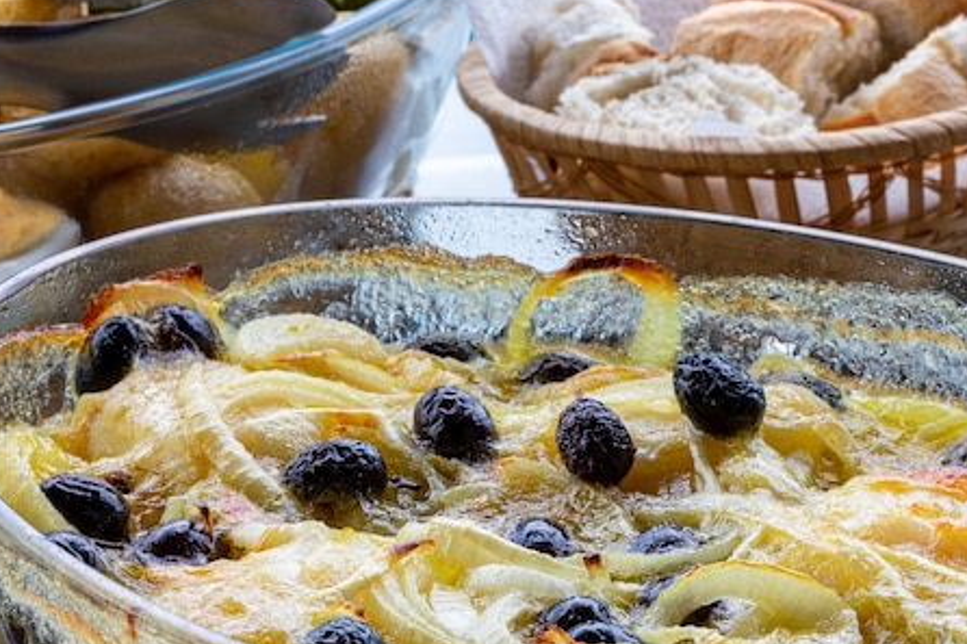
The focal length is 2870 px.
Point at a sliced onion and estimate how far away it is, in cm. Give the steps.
Pixel: (753, 588)
Endpoints: (662, 590), (842, 601)
Apparent size = √((842 − 662)² + (601 − 590)²) = 180 px
Physical size ≈ 3.5 cm
Depth = focal length × physical size ÷ apparent size = 2870 × 3.5 ÷ 180 = 55.8 cm
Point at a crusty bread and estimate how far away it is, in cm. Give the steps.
Pixel: (688, 98)
Endpoints: (562, 94), (801, 102)
Apparent size = √((801 − 562)² + (102 − 94)²) = 239 px
Physical size ≈ 7.4 cm
Depth = focal length × physical size ÷ apparent size = 2870 × 7.4 ÷ 239 = 88.9 cm
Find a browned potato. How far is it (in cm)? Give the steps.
Pixel: (168, 194)
Endpoints: (89, 209), (246, 178)
Apparent size = √((246 − 89)² + (209 − 178)²) = 160 px
Physical size ≈ 4.3 cm
Depth = focal length × physical size ÷ apparent size = 2870 × 4.3 ÷ 160 = 77.1 cm
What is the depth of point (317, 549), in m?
0.57
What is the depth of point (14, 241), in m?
0.76
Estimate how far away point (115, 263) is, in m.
0.66
